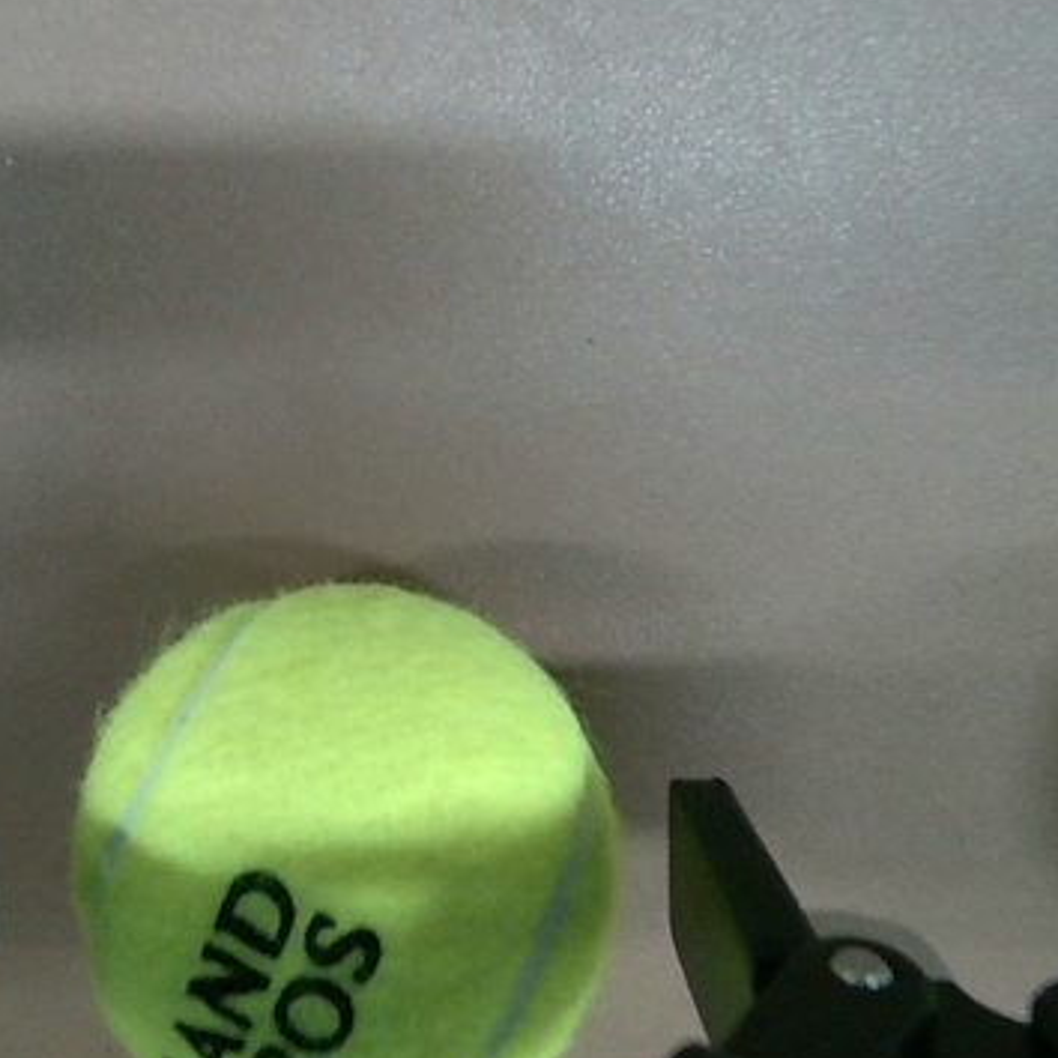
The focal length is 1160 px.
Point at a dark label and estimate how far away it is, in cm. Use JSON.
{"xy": [270, 993], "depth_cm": 11.9}
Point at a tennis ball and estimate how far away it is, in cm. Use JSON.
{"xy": [351, 838], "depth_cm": 11.9}
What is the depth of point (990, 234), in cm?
16.3
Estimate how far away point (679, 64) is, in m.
0.159
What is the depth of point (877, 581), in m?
0.171
